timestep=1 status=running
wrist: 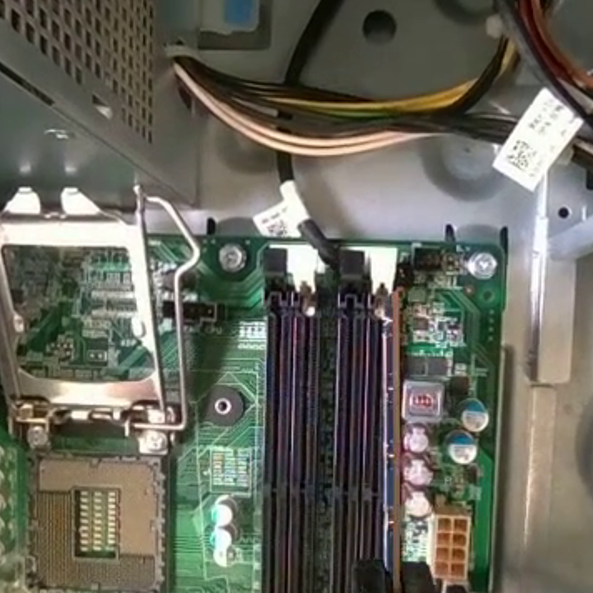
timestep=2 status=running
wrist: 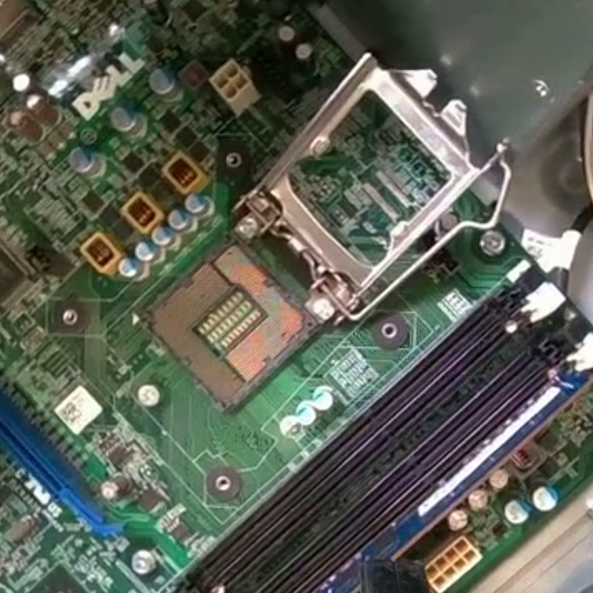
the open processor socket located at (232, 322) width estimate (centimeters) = 4.0
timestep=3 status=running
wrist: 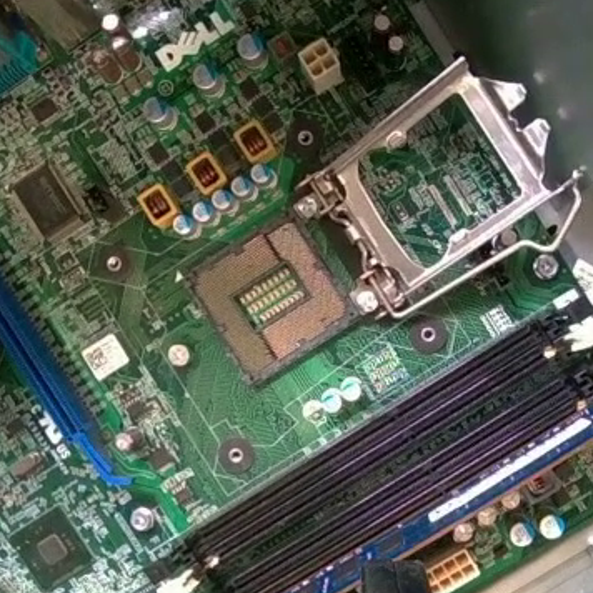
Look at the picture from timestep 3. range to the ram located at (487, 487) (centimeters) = 19.1
